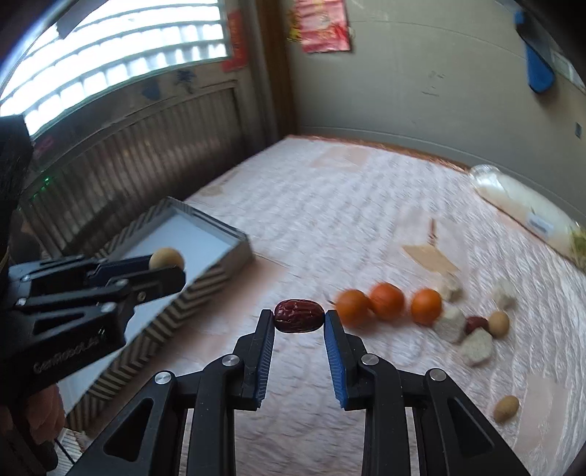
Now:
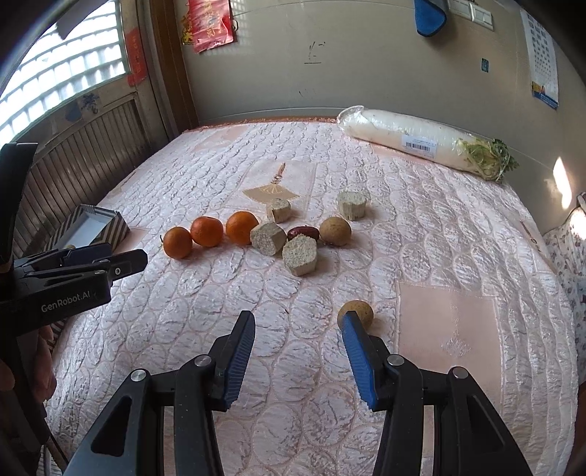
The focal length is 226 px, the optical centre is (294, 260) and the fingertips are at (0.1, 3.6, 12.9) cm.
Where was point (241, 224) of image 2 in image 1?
[433, 306]
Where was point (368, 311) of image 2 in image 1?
[517, 405]
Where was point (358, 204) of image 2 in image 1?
[512, 297]
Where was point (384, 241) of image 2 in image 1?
[521, 334]
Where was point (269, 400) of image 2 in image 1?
out of view
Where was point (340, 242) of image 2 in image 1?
[499, 335]
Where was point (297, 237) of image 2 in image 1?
[477, 330]
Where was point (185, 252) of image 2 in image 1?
[361, 321]
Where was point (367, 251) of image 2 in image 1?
[511, 343]
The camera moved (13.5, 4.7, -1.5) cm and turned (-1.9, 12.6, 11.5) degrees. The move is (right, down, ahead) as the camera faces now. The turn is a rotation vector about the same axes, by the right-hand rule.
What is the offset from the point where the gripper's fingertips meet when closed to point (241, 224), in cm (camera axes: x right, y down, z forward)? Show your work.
Same point in image 1: (433, 306)
Lens distortion: too large to triangulate
Depth ≈ 20.4 cm
Right of the camera = (x − centre x) × depth ÷ focal length = (241 − 294) × 20.4 ÷ 226 = -4.8 cm
Down from the camera = (y − centre y) × depth ÷ focal length = (224 − 260) × 20.4 ÷ 226 = -3.2 cm
From the fingertips = (right, down, depth) − fingertips = (-4.8, -3.2, 20.4) − (0.1, 3.6, 12.9) = (-4.9, -6.8, 7.5) cm
Would closing now pinch that exact spot? no
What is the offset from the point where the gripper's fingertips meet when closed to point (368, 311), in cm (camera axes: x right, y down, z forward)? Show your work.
Same point in image 1: (517, 405)
Lens distortion: too large to triangulate
Depth ≈ 14.3 cm
Right of the camera ≈ 5.0 cm
Down from the camera ≈ 3.4 cm
From the fingertips = (right, down, depth) − fingertips = (5.0, 3.4, 14.3) − (0.1, 3.6, 12.9) = (4.9, -0.2, 1.4) cm
Would closing now pinch that exact spot? maybe
